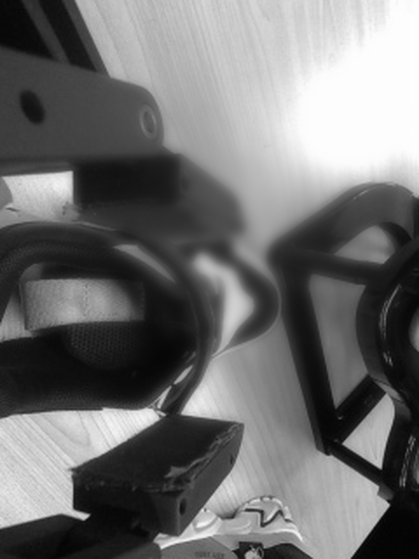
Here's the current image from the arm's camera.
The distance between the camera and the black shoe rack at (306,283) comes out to 12.7 inches.
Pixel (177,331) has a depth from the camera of 7.0 inches.
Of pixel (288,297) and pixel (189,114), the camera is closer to pixel (189,114).
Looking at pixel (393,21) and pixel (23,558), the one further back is pixel (393,21).
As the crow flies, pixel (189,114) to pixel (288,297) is 6.3 inches.
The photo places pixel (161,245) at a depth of 6.1 inches.
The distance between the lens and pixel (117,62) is 8.2 inches.
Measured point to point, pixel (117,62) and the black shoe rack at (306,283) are 8.3 inches apart.
